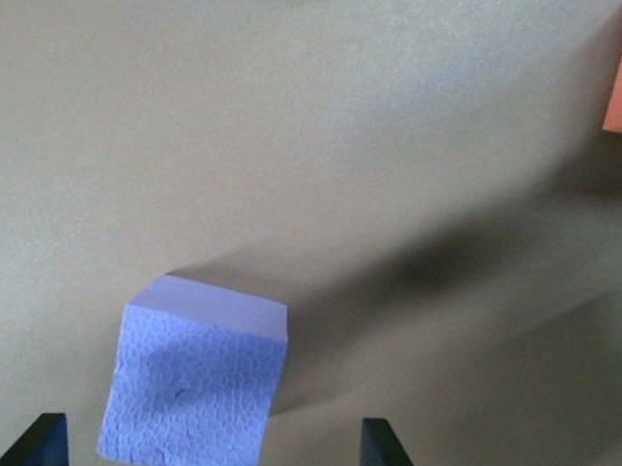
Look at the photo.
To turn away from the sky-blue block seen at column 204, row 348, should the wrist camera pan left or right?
right
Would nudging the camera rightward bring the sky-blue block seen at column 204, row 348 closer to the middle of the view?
no
